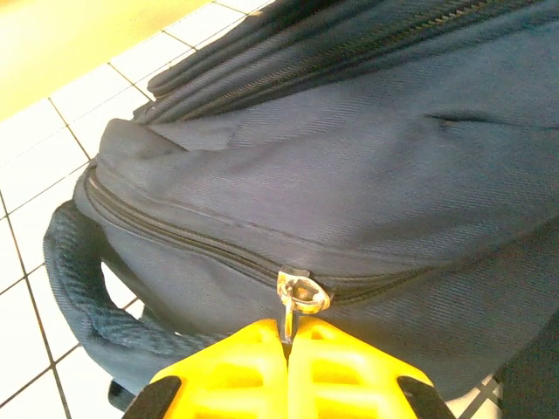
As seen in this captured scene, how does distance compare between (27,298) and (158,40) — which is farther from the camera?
(158,40)

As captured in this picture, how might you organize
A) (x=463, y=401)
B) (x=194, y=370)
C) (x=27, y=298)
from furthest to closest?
1. (x=27, y=298)
2. (x=463, y=401)
3. (x=194, y=370)

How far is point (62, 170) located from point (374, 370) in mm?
422

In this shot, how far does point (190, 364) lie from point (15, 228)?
373mm

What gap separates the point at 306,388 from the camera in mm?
60

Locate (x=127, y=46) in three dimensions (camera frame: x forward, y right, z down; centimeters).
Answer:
(54.2, -24.0, -26.4)

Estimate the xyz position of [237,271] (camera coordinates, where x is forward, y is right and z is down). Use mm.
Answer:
(104, -13, 17)

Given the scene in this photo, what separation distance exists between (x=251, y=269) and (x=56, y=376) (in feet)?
0.749

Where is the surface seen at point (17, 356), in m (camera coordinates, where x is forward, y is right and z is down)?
(0.258, -0.197, 0.108)

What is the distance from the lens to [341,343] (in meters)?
0.076

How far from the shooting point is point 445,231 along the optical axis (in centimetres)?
8.1

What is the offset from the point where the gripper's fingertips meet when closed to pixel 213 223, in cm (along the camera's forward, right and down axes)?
(1.0, -2.2, -3.1)

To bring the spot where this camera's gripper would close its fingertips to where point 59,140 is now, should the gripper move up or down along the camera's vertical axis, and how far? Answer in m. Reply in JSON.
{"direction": "up", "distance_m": 0.124}

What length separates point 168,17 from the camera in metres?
0.569

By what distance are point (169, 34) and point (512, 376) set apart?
586 millimetres

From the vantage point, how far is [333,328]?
0.273ft

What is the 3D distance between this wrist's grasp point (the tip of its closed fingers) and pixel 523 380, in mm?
155

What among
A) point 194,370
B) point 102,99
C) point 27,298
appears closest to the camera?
point 194,370

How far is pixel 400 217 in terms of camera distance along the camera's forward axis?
0.265 ft

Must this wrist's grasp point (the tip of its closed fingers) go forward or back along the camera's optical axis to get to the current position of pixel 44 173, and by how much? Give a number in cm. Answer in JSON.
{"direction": "forward", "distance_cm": 29.9}

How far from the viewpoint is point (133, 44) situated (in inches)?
21.34

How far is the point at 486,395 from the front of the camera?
0.179 meters

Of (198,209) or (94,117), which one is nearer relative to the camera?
(198,209)

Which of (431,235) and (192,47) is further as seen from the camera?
(192,47)

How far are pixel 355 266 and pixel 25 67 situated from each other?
637 millimetres

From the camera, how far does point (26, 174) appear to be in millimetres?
399

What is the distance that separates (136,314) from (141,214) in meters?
0.165
